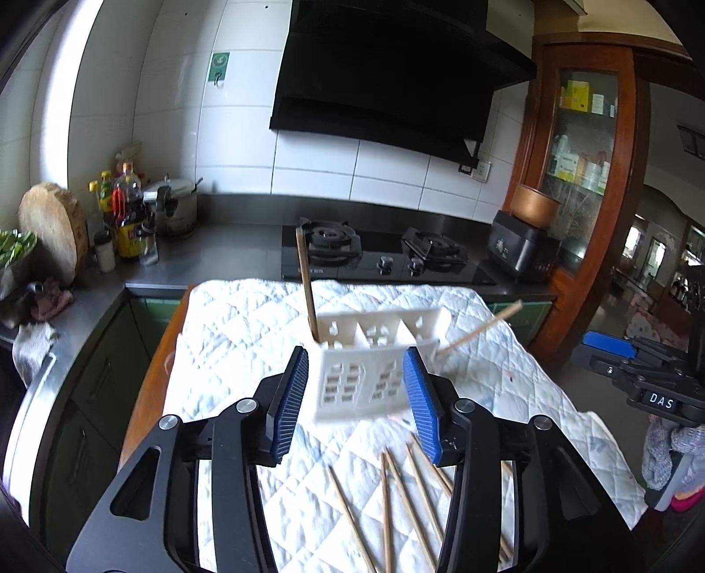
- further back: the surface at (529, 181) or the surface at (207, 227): the surface at (529, 181)
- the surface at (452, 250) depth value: 99.4 cm
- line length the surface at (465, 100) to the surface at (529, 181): 55.2 cm
